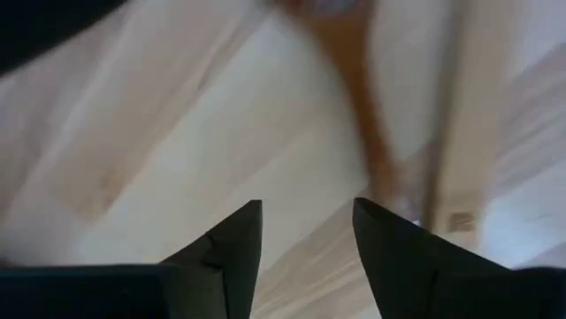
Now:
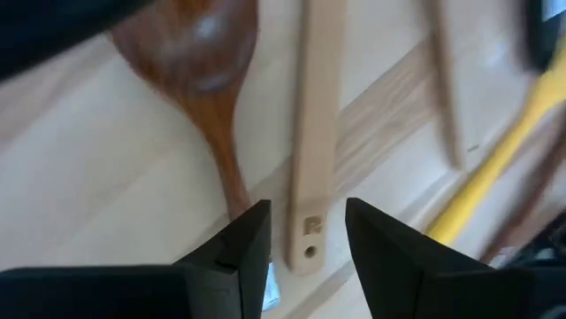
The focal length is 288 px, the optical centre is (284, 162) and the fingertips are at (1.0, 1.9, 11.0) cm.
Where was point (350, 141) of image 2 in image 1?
[522, 121]
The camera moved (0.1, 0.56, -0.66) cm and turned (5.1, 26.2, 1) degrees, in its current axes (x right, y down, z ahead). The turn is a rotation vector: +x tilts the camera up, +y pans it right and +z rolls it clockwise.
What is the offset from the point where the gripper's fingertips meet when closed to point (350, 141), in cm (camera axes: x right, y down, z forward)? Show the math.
Match in image 1: (522, 121)
Lens distortion: small
Without the rotation = (522, 121) rotated by (-5.1, -26.2, -1) degrees = (351, 151)
Parallax in y = 151 - 141 = 10 px
Pixels from centre = 151 - 162 = -11 px
Depth = (focal length × move down - pixels from centre × move ahead) / parallax = (288 × 0.56 - (-11) × (-0.66)) / 10 = (161.28 - 7.26) / 10 = 154.02 / 10 = 15.4 cm
Right of the camera = (x - centre x) × depth / focal length = (350 - 284) × 15.4 / 288 = 3.5 cm
Down from the camera = (y - centre y) × depth / focal length = (141 - 162) × 15.4 / 288 = -1.1 cm
From the fingertips = (right, down, depth) - fingertips = (3.5, -1.1, 15.4) - (1.0, 1.9, 11.0) = (2.5, -3.0, 4.4) cm
Is that point where the fingertips would close? no
